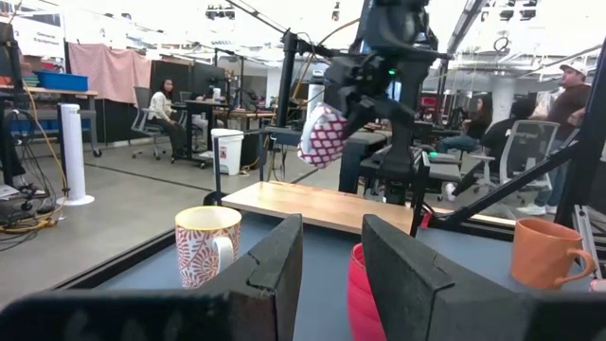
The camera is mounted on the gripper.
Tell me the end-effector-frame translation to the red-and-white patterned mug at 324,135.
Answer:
right 2.0 cm, down 6.4 cm and forward 42.3 cm
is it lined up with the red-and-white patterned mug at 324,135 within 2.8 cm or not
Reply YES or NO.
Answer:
NO
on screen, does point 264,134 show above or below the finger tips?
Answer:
above
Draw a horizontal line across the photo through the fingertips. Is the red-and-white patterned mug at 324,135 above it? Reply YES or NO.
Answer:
YES
